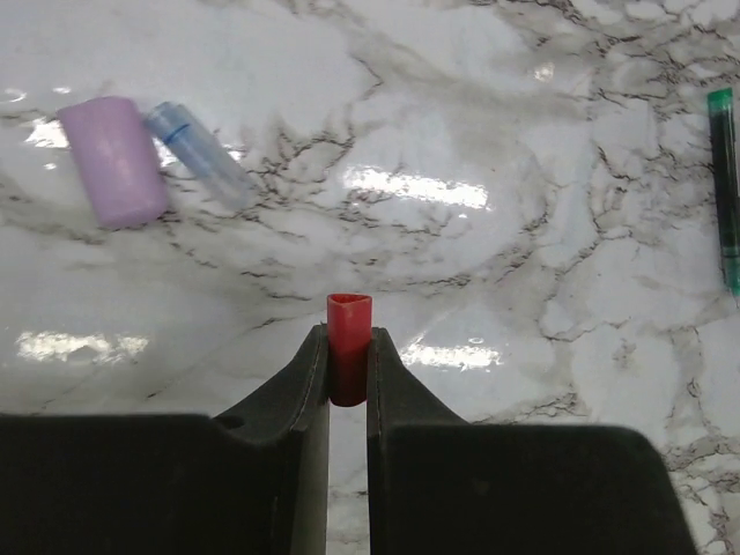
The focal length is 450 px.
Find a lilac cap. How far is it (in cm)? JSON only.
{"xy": [113, 153], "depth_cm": 14.7}
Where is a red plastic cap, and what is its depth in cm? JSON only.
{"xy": [348, 311], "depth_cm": 12.0}
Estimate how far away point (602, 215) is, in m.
0.231
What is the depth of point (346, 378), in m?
0.124
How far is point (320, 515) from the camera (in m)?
0.101
